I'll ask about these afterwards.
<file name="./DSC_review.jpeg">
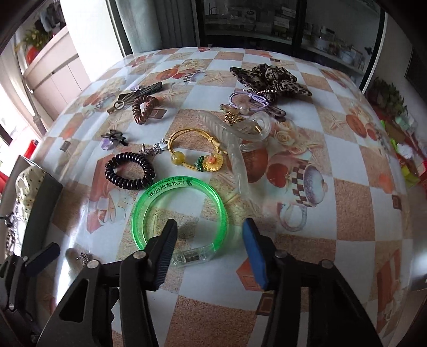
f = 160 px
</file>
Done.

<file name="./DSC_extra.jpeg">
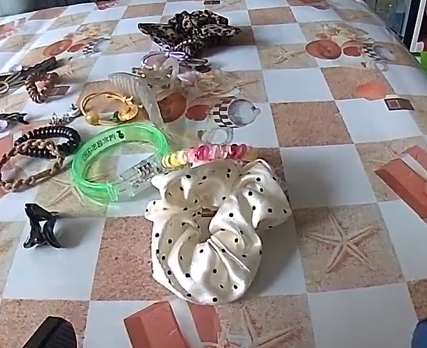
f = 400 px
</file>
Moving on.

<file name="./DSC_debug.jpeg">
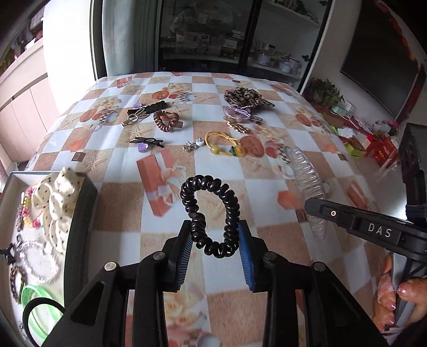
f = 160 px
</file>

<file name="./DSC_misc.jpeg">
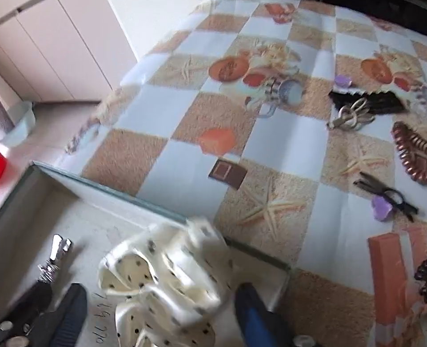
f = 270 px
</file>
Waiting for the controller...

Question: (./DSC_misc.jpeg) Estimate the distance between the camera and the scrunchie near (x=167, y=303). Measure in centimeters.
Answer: About 10.6 cm.

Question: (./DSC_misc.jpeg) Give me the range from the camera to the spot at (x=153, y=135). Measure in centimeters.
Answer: Roughly 23.7 cm from the viewpoint.

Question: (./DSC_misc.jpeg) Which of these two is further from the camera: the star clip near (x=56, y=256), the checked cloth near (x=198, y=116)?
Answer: My answer is the checked cloth.

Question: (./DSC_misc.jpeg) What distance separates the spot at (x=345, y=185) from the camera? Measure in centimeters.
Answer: Maybe 18.8 cm.

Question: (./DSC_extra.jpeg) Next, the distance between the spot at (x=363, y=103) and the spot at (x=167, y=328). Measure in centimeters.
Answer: Roughly 27.0 cm.

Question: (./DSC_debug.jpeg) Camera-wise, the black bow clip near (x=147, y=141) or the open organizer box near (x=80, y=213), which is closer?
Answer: That's the open organizer box.

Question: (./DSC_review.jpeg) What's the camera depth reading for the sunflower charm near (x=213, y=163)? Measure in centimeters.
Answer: Depth: 14.5 cm.

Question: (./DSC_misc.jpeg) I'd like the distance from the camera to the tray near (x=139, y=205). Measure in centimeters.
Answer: Roughly 16.0 cm.

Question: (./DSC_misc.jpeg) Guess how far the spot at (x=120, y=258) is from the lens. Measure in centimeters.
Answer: About 12.2 cm.

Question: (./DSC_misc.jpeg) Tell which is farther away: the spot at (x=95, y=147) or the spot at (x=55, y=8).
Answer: The spot at (x=55, y=8) is more distant.

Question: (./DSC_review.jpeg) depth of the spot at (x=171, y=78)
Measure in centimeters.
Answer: It's 25.3 cm away.

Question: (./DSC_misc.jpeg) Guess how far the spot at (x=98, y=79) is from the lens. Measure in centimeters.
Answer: 104.2 cm.

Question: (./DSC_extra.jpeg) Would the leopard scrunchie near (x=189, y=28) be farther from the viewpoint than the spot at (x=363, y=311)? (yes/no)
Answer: yes

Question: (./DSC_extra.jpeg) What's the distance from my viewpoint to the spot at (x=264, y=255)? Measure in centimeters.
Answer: Looks like 24.1 cm.

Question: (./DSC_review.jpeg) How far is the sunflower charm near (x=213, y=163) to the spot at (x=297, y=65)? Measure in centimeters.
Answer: Roughly 35.6 cm.

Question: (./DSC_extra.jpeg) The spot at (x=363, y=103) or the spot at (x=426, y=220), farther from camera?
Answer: The spot at (x=363, y=103).

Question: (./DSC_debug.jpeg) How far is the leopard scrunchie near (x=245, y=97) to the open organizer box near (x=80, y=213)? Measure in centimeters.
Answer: Around 34.9 cm, point to point.

